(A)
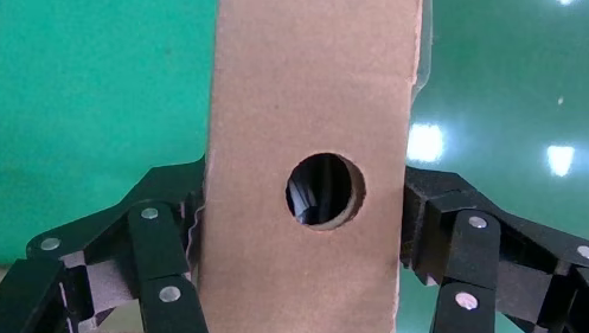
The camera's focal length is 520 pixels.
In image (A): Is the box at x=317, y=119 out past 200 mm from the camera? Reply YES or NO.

NO

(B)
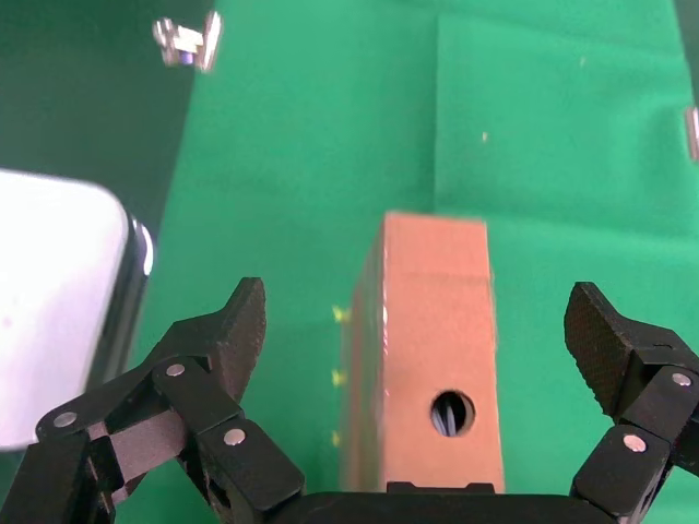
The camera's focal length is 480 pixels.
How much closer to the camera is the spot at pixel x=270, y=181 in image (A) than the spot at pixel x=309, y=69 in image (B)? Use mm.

394 mm

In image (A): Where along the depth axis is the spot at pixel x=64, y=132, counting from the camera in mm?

517 mm

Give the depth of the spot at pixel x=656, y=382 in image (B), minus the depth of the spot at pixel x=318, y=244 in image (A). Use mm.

-36 mm

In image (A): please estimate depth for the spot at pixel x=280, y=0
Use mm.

124 mm

